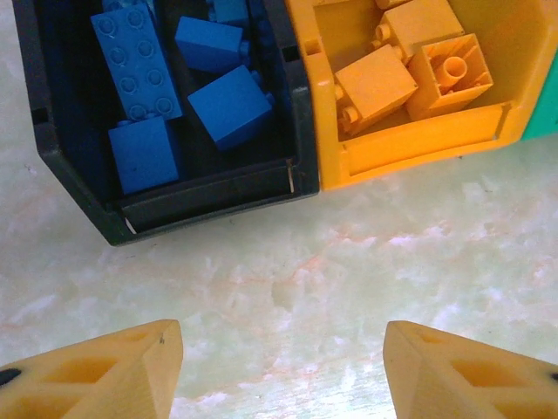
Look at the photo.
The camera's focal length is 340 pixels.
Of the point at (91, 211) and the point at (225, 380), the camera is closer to the point at (91, 211).
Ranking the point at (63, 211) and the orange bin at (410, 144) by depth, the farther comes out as the point at (63, 211).
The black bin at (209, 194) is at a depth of 18.2 centimetres.
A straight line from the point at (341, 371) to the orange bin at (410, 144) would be 14.1 centimetres long.
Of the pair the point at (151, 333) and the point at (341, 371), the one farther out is the point at (341, 371).
